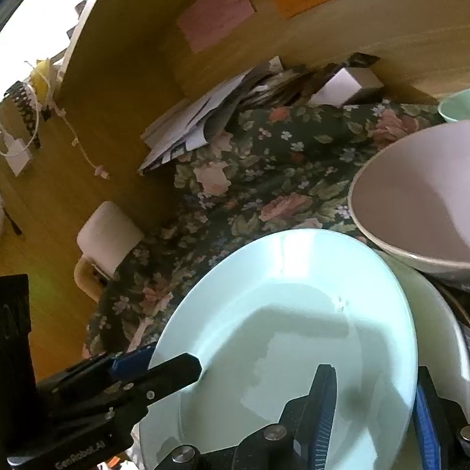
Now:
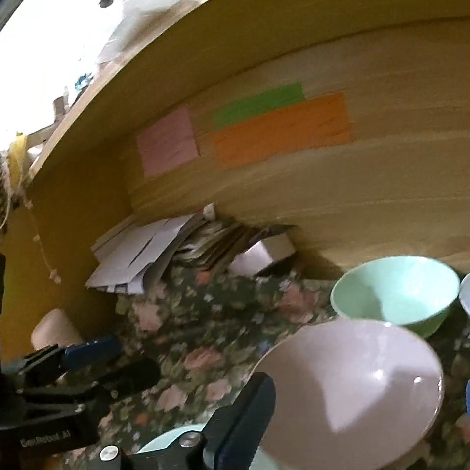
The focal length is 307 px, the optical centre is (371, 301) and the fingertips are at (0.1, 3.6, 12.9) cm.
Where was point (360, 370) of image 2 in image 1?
out of view
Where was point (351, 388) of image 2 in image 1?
out of view
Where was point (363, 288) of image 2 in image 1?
out of view
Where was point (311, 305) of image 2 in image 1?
[411, 133]
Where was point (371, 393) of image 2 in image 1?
out of view
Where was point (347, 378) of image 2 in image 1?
out of view
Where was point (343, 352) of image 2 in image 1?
[466, 158]
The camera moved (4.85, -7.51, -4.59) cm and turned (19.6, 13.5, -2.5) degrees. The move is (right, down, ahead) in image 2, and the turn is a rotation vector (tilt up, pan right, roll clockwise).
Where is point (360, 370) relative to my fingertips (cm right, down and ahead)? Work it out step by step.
In image 1: out of view, so can't triangulate
Depth by eye ≈ 27.1 cm
Right of the camera = (x - centre x) · depth / focal length = (360 - 371) · 27.1 / 307 = -1.0 cm
Down from the camera = (y - centre y) · depth / focal length = (370 - 301) · 27.1 / 307 = 6.1 cm
From the fingertips = (right, down, depth) - fingertips = (-1.0, 6.1, 27.1) - (0.1, 3.6, 12.9) = (-1.1, 2.5, 14.2) cm
Between the fingers? no
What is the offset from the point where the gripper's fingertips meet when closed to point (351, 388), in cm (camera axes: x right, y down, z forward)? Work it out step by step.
In image 1: out of view, so can't triangulate
Depth by eye ≈ 26.4 cm
Right of the camera ≈ -1.8 cm
Down from the camera ≈ 7.7 cm
From the fingertips = (right, down, depth) - fingertips = (-1.8, 7.7, 26.4) - (0.1, 3.6, 12.9) = (-1.9, 4.1, 13.5) cm
Between the fingers? no
